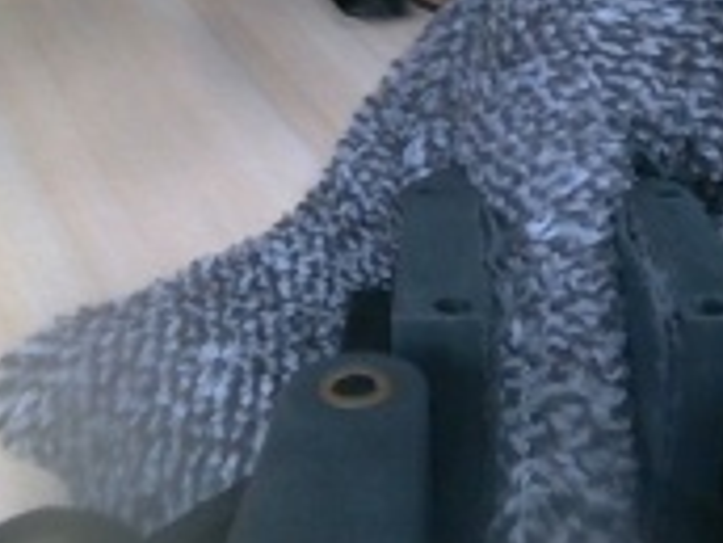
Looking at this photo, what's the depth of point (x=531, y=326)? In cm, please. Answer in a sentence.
The depth is 8.2 cm.
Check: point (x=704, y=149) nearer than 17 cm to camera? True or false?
true
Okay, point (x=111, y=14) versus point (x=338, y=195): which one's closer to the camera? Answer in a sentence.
That's point (x=338, y=195).
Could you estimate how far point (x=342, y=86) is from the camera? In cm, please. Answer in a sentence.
It's roughly 14.5 cm from the lens.
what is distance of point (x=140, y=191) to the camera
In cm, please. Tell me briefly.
Somewhere near 14.6 cm.
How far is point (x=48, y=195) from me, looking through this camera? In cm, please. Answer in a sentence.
That's 14.9 cm.
